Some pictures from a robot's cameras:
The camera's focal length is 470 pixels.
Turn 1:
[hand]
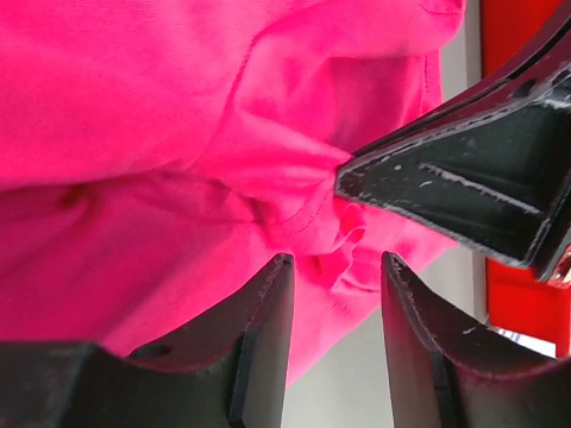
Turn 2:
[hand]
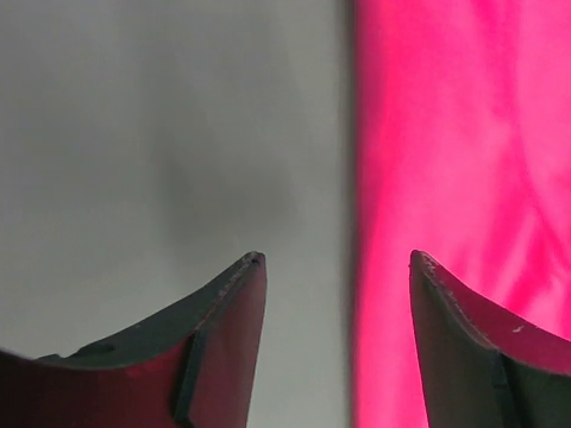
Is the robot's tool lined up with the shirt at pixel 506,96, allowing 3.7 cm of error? no
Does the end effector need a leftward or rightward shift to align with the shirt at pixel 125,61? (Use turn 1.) That's left.
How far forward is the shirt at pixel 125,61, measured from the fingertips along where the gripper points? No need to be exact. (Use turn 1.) It's 1 cm.
